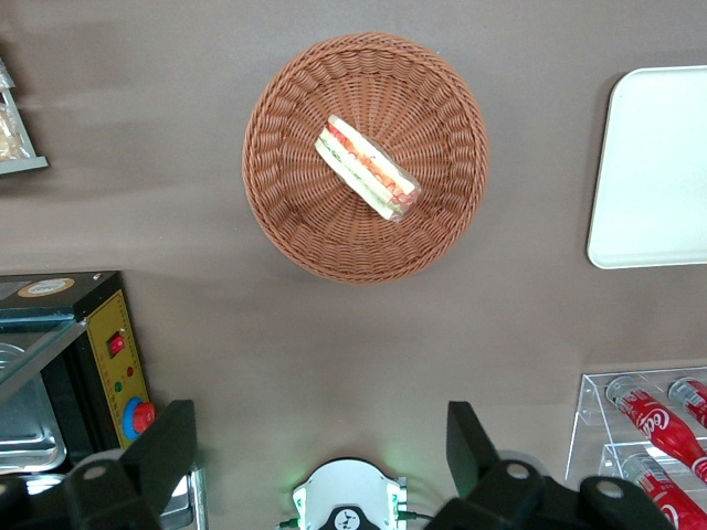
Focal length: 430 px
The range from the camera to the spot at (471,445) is 11.7 centimetres.
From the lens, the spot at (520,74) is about 53.5 centimetres away.
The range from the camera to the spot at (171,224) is 58.2 centimetres.
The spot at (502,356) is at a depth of 67.9 centimetres.
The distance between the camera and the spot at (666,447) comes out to 61.3 centimetres.
